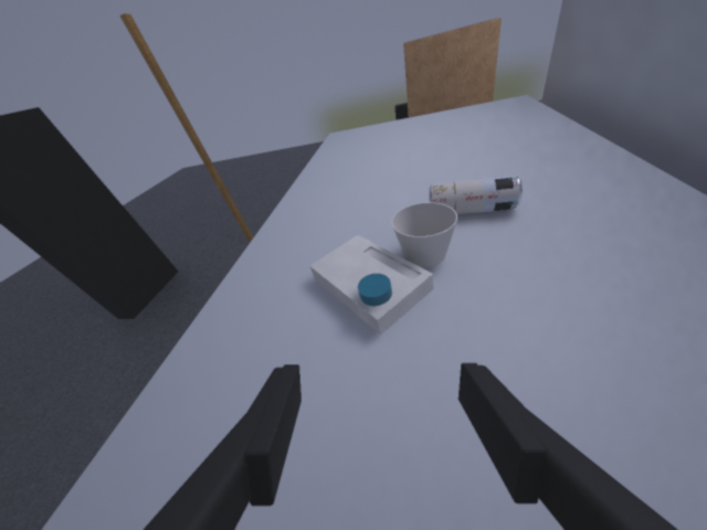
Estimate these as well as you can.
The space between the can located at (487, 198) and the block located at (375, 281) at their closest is 12.2cm.
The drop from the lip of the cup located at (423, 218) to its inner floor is 6.1cm.
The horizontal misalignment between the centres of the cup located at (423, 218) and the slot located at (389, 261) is 6.4cm.
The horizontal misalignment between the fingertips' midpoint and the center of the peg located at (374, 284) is 16.9cm.
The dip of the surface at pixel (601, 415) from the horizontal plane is 0°.
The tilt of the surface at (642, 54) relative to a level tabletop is 90°.
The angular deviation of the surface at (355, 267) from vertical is 90°.
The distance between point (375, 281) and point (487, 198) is 23.9cm.
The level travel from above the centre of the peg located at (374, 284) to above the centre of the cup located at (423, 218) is 11.7cm.
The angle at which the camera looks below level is 39°.
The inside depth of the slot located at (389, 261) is 0.5cm.
